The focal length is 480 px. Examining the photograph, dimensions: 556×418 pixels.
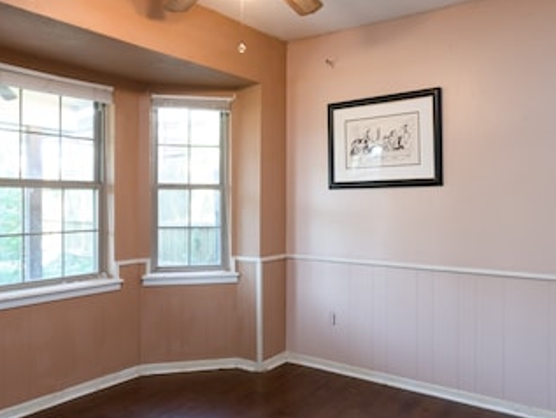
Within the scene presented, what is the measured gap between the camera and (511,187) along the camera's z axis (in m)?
3.00

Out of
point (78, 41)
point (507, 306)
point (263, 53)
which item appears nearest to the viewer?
point (78, 41)

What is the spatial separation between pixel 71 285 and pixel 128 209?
656 millimetres

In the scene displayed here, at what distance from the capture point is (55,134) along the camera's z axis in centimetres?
298

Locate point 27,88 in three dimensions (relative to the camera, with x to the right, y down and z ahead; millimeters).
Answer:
(-1510, -719, 2772)

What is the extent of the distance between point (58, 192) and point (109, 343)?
1099 mm

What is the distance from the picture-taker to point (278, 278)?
3827 mm

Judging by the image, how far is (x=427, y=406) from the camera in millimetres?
3087

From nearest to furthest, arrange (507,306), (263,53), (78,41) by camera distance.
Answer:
(78,41) → (507,306) → (263,53)

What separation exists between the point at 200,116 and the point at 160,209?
784 mm

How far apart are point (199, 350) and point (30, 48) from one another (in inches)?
93.1

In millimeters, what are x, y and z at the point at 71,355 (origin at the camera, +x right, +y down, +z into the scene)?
(-1346, 944, 3022)

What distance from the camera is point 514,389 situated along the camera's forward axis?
300cm

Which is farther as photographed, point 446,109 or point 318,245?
point 318,245

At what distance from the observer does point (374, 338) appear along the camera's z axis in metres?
3.51

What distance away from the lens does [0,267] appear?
2726 mm

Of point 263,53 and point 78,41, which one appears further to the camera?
point 263,53

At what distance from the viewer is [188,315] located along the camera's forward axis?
360 centimetres

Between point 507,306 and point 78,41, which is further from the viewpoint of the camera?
point 507,306

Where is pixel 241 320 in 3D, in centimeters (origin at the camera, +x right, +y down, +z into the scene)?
(-30, 86, 371)

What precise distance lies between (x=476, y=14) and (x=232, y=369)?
9.69 ft

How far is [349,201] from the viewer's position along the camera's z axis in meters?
3.61

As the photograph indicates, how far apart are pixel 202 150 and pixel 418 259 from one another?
1.76 meters
